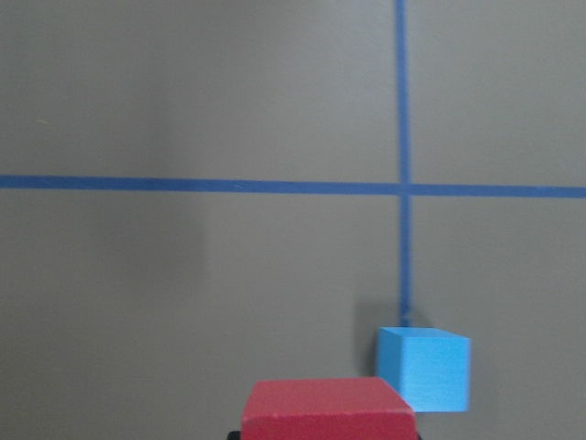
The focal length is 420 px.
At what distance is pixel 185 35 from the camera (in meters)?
0.339

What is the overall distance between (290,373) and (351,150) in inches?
7.23

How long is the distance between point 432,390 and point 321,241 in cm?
13.2

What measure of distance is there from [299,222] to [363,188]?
0.060 metres

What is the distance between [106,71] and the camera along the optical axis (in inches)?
12.96

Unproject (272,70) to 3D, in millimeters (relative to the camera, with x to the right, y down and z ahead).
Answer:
(-17, -124, 347)

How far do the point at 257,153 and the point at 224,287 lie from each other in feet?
0.355

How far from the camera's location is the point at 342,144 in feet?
1.146

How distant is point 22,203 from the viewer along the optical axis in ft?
1.026

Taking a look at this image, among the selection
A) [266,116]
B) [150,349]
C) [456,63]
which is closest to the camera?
[150,349]

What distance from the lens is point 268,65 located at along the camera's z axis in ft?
1.136

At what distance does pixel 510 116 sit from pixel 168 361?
1.145 feet

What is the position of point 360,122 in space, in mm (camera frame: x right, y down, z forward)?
(56, -82, 353)

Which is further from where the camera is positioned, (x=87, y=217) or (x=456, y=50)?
(x=456, y=50)

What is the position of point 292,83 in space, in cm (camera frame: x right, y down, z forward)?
(0.0, -11.3, 34.8)

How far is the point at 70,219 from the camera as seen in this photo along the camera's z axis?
31.6 centimetres

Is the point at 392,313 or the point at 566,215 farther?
the point at 566,215

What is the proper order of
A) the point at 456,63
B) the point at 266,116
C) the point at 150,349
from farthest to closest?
1. the point at 456,63
2. the point at 266,116
3. the point at 150,349

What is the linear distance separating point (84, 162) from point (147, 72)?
0.085 meters

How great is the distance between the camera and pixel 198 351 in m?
0.321

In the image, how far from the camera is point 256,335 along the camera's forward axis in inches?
12.89

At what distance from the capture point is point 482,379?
34.9 centimetres

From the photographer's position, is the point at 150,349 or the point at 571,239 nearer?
the point at 150,349
